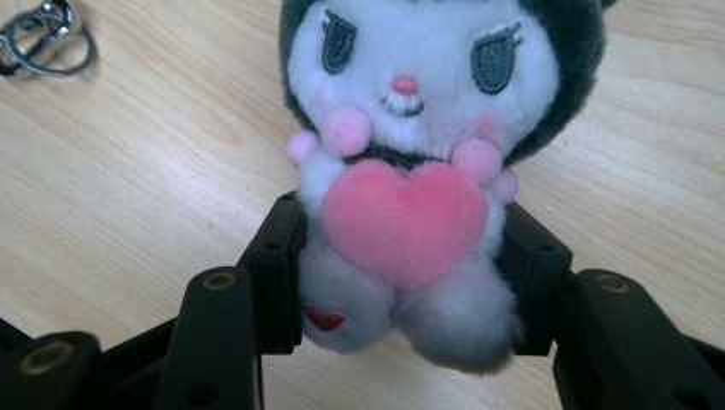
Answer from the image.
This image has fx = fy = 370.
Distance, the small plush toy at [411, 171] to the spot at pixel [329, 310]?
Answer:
Straight line: 1.4 inches.
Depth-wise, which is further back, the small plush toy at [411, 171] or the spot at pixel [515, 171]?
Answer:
The farther one is the spot at pixel [515, 171].
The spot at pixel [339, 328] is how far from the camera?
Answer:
Maybe 3.3 inches.
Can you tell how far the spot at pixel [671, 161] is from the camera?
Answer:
It's roughly 6.1 inches from the lens.
